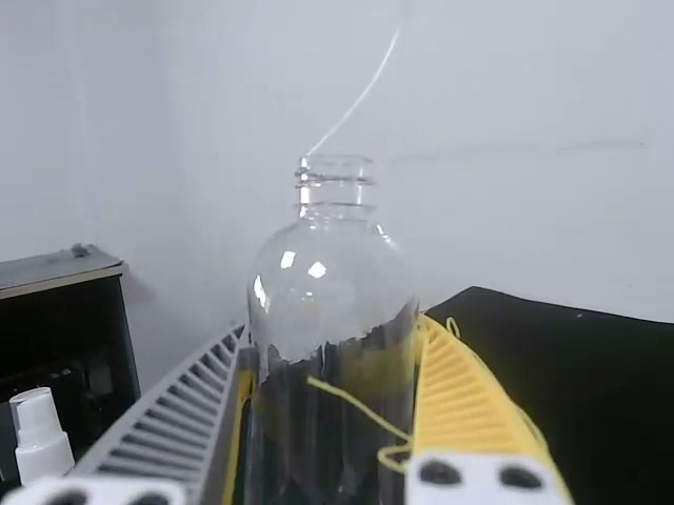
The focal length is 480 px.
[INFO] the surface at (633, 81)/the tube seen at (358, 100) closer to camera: the surface at (633, 81)
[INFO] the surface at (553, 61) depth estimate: 439 mm
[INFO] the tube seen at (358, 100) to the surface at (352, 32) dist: 81 mm
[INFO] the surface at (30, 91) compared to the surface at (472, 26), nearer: the surface at (472, 26)
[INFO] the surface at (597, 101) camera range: 420 mm
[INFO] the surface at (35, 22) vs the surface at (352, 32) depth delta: 398 mm
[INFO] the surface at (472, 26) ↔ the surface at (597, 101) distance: 146 mm
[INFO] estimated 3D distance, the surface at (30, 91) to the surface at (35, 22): 139 mm
